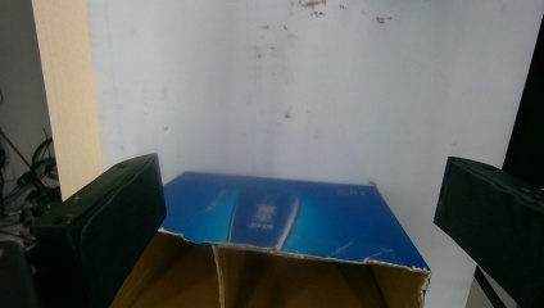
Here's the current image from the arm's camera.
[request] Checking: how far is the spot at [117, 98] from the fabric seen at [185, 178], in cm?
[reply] not found
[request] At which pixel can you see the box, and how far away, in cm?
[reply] [289, 222], 24.0 cm
